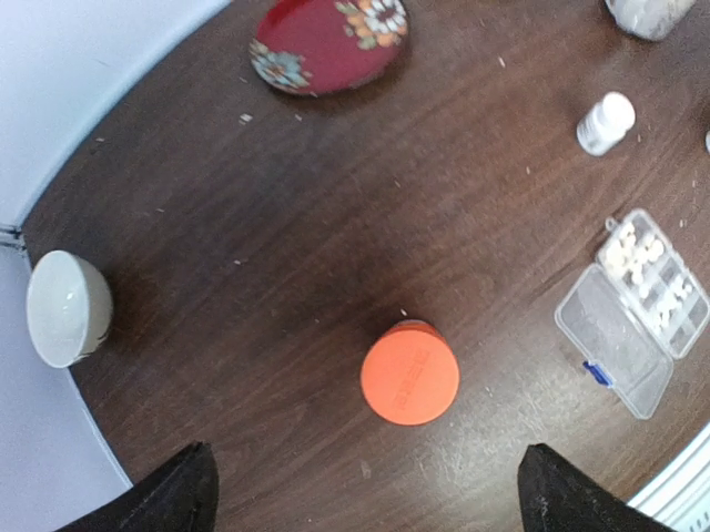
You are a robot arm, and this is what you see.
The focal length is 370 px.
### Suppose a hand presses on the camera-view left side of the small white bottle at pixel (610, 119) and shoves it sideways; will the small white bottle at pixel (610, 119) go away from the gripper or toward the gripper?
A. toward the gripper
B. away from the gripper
B. away from the gripper

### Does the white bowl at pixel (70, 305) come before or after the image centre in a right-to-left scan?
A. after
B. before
A. after

